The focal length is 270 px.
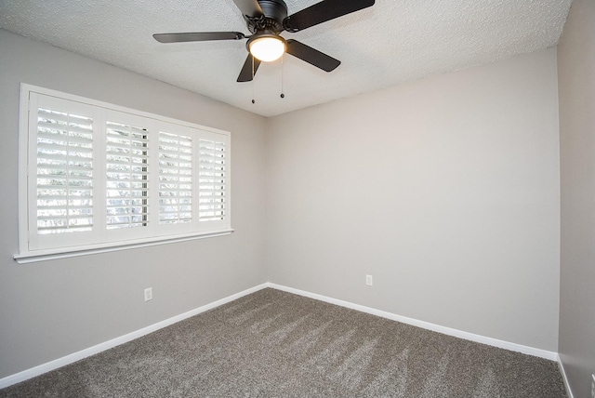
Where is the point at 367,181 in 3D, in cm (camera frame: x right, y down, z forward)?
(80, -20, 312)

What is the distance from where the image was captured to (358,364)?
7.02 feet

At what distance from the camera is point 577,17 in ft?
5.24

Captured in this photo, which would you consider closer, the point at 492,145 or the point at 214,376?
the point at 214,376

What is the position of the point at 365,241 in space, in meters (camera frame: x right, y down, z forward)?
(0.79, 0.49, 3.14)

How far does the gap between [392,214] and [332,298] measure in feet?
4.34

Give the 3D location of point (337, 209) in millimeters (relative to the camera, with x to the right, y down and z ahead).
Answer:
(489, 132, 3373)

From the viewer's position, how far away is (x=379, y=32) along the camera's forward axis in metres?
1.98

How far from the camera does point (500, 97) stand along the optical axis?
2.36 meters

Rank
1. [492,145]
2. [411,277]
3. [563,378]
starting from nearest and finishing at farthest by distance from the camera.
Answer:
[563,378], [492,145], [411,277]

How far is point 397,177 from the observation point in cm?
290

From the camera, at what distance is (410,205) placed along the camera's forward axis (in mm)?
2830

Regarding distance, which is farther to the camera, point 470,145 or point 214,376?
point 470,145

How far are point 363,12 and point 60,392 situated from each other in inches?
128

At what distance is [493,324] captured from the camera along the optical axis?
2402 millimetres

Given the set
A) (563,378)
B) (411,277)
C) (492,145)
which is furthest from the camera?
(411,277)

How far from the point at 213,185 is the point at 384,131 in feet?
6.86

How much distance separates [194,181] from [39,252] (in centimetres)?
144

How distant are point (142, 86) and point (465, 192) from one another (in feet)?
10.7

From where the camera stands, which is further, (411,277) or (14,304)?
(411,277)

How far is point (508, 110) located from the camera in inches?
91.7

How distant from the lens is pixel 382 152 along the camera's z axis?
9.87ft

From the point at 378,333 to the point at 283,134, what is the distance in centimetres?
274
